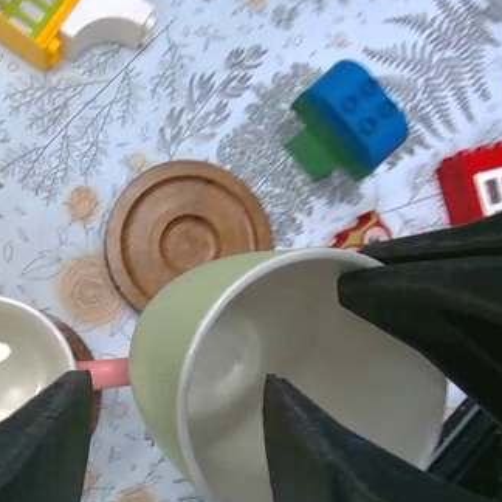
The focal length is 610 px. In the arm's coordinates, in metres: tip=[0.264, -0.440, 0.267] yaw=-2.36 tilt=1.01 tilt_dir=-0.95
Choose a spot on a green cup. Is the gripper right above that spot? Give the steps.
Green cup: pixel (245, 318)
Where the gripper would land: (174, 388)
Offset right in the image ~ 0.041 m
Offset up in the image ~ 0.026 m
Image right, in the arm's axes = (cos(yaw), sin(yaw)) = (cos(-2.36), sin(-2.36)) = (-0.710, -0.704)
Image up, in the arm's axes = (-sin(yaw), cos(yaw)) = (0.704, -0.710)
Move = offset right * image right + offset up * image up = 0.041 * (-0.710, -0.704) + 0.026 * (0.704, -0.710) = (-0.011, -0.047) m
New position = tip + move = (0.264, -0.440) + (-0.011, -0.047) = (0.253, -0.487) m
Length of the move = sqrt((-0.011)**2 + (-0.047)**2) = 0.048 m
Lined up (within 0.02 m)? 0.048 >= 0.02, so no
